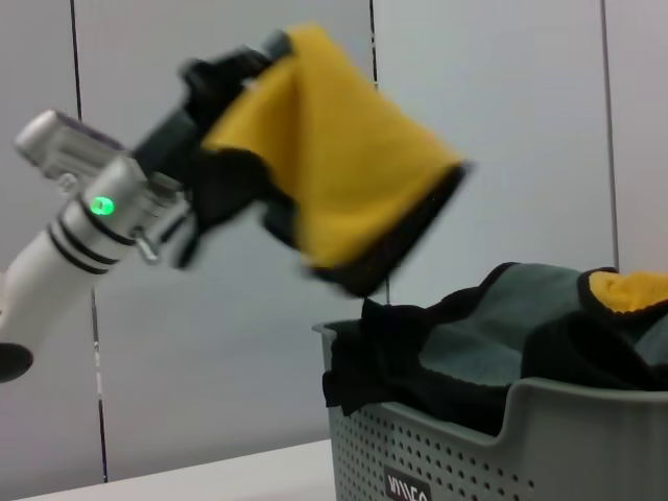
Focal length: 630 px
Input: does pixel x=139, y=115 exceed 34 centimeters in distance from the camera
Output: Yes.
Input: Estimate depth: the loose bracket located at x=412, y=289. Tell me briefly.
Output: The camera can't see the loose bracket from here.
Input: Find the storage box. Give the pixel, then the depth in cm.
Output: x=470, y=450, 34.2 centimeters
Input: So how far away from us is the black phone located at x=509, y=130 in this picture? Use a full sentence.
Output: This image doesn't seem to have a black phone in it.
